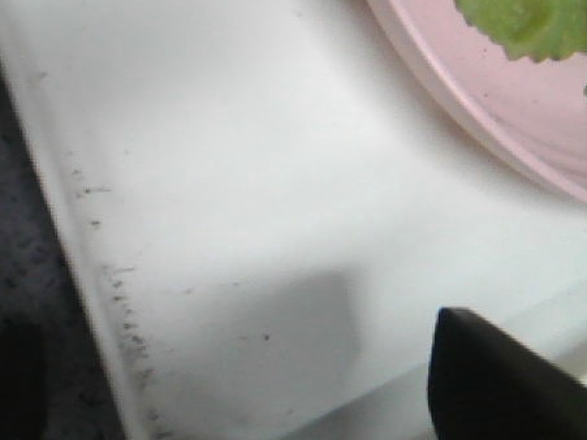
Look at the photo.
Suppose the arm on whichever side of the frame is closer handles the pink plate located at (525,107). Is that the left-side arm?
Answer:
No.
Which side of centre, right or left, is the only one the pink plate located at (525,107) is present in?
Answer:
Right.
